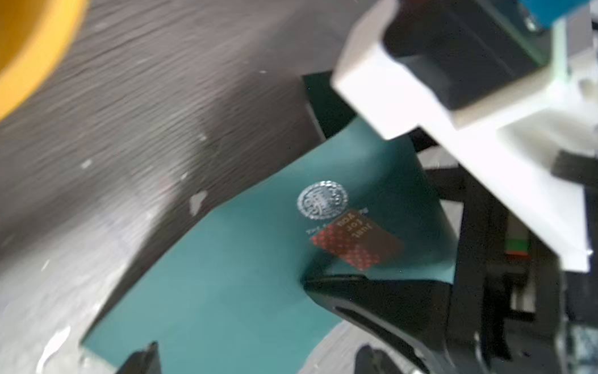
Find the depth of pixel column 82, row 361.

~5.6 inches

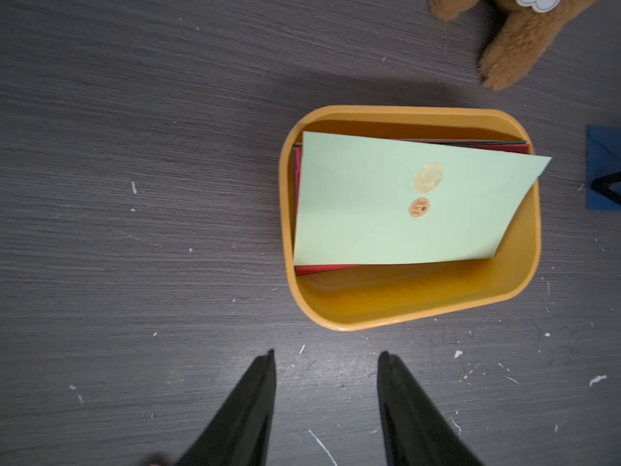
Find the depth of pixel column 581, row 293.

~13.2 inches

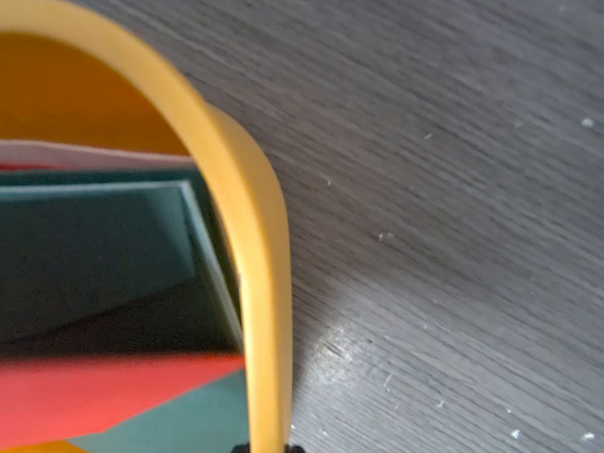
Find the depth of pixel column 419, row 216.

~4.7 inches

